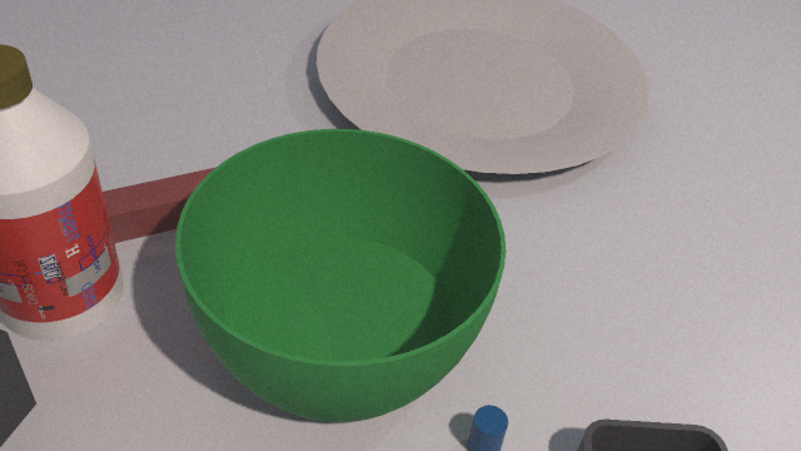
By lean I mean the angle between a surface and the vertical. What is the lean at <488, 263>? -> Approximately 8°.
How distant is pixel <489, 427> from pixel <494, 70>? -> Approximately 32.4 cm.
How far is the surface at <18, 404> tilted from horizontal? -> Approximately 90°.
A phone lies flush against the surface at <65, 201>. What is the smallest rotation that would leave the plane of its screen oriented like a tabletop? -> Approximately 89°.
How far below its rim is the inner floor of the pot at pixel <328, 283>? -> Approximately 6.7 cm.
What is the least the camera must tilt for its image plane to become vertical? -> Approximately 45°.
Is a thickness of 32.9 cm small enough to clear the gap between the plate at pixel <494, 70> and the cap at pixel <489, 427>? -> No.
